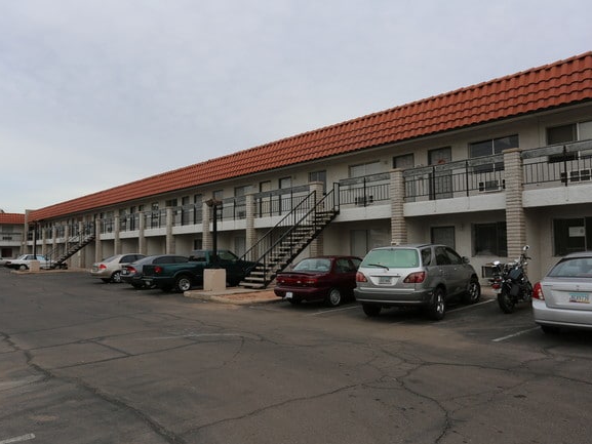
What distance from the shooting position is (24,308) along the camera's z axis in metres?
14.1

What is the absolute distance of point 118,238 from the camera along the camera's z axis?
37.3 meters

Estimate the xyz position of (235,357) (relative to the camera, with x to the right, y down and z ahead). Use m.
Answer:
(-0.94, 2.09, 7.20)

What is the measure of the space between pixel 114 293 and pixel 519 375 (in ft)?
53.5

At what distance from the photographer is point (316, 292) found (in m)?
12.9

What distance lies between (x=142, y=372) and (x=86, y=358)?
1.49 m

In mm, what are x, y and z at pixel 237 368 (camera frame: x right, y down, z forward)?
(-817, 2049, 6511)

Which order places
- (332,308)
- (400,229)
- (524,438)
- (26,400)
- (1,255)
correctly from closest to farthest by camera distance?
1. (524,438)
2. (26,400)
3. (332,308)
4. (400,229)
5. (1,255)

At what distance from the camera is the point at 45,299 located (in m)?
16.4

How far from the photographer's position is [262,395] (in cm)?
529

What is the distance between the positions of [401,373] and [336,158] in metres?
15.4

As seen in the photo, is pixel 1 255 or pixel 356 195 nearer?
pixel 356 195

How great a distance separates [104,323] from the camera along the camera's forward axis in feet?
35.6

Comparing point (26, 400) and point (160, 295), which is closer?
point (26, 400)

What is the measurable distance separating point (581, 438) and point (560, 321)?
4.11 meters

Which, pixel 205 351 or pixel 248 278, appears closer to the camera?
pixel 205 351

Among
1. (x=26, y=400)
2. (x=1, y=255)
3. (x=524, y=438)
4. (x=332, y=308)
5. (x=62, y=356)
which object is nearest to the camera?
(x=524, y=438)

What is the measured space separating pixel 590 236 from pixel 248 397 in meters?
12.8

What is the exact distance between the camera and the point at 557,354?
709cm

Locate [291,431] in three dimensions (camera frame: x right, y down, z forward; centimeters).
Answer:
(-4, 190, 424)

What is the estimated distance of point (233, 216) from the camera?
26277 mm

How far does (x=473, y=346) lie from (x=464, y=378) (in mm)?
2176

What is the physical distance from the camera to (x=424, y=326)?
9.85m
